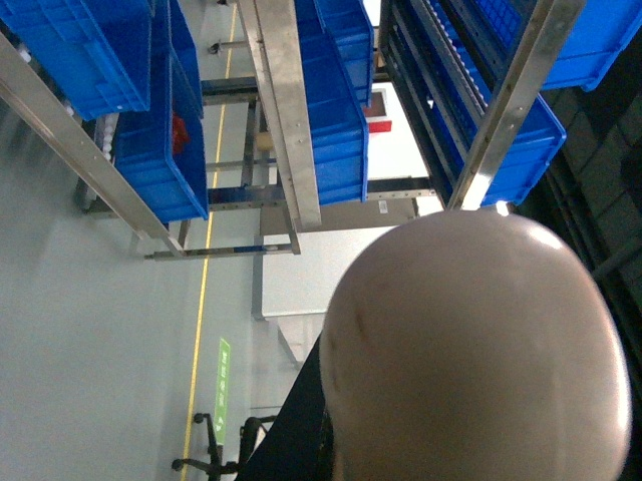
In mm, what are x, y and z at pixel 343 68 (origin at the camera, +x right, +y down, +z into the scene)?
(36, -524, 1152)

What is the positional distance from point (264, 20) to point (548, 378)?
80.8cm

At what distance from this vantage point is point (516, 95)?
0.939 meters

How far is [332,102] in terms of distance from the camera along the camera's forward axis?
1099 millimetres

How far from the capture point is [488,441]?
61 mm

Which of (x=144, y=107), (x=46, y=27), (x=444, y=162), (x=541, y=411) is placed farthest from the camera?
(x=444, y=162)

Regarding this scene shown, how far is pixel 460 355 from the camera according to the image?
64 millimetres

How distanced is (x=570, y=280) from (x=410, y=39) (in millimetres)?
1719

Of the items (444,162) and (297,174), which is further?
(444,162)

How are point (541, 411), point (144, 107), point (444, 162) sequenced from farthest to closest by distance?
1. point (444, 162)
2. point (144, 107)
3. point (541, 411)

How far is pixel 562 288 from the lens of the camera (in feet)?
0.219

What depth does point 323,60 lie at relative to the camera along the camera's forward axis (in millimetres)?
1190

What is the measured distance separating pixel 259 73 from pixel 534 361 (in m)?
0.863

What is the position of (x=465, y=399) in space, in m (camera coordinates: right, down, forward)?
(0.021, 0.023, 0.062)

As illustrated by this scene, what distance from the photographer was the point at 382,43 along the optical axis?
1.881 metres

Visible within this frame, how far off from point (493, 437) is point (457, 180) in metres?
1.317

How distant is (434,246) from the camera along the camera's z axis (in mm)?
74

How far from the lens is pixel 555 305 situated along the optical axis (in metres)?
0.065

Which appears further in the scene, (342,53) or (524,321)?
(342,53)

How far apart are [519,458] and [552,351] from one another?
0.056ft

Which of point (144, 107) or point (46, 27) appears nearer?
point (46, 27)

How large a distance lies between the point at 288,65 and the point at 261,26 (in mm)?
99

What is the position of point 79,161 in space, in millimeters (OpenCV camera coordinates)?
(-656, -233, 1046)
